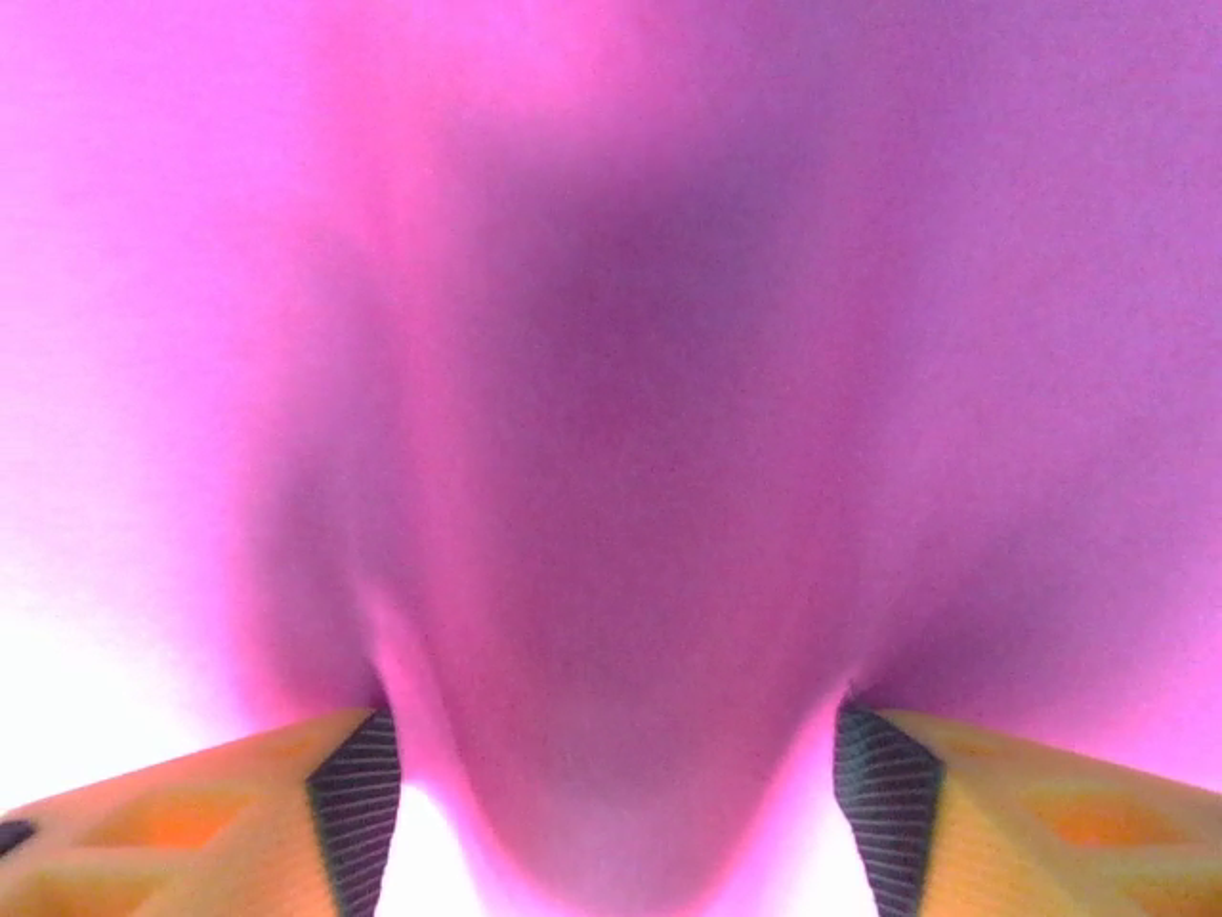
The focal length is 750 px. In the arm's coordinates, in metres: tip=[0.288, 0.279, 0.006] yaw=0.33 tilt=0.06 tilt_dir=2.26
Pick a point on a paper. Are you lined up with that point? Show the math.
Paper: pixel (611, 384)
Going straight down, the gripper lands at: (624, 741)
Error right in the image ≈ -0.001 m
Error up in the image ≈ 0.047 m
Image right, in the arm's axes = (cos(yaw), sin(yaw)) = (cos(0.33), sin(0.33)) = (0.946, 0.324)
Image up, in the arm's axes = (-sin(yaw), cos(yaw)) = (-0.324, 0.946)
Move = error right × image right + error up × image up = -0.001 × (0.946, 0.324) + 0.047 × (-0.324, 0.946) = (-0.016, 0.044) m
Goal = tip + move = (0.288, 0.279) + (-0.016, 0.044) = (0.272, 0.323) m
Distance to move = √((-0.016)² + 0.044²) = 0.047 m
Lined up (within 0.02 m)? 0.047 ≥ 0.02, so no
